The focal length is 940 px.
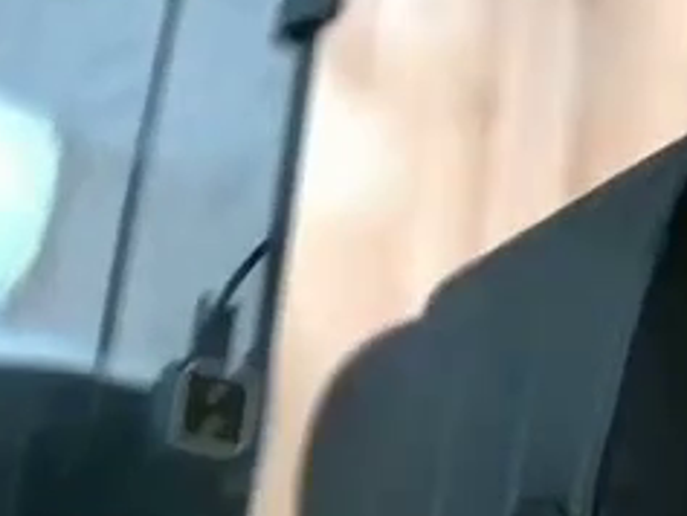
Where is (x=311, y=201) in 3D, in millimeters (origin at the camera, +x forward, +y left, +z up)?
(559, 16, 31)

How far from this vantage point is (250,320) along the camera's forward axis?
55.5cm

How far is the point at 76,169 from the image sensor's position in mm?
3147

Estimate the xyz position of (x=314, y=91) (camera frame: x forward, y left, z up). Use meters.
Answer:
(0.592, 0.015, 0.099)

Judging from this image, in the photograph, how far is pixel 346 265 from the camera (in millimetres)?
516

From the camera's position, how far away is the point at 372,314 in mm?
487

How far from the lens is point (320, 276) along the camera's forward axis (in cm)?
53.0

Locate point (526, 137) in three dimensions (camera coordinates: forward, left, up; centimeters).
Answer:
(44.4, -8.7, 5.6)

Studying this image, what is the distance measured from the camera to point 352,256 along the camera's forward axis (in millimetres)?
514

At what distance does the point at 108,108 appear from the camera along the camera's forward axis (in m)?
3.098

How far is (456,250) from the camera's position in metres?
0.455

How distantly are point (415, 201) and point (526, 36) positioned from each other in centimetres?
9.8

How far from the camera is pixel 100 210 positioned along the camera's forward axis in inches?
115.43
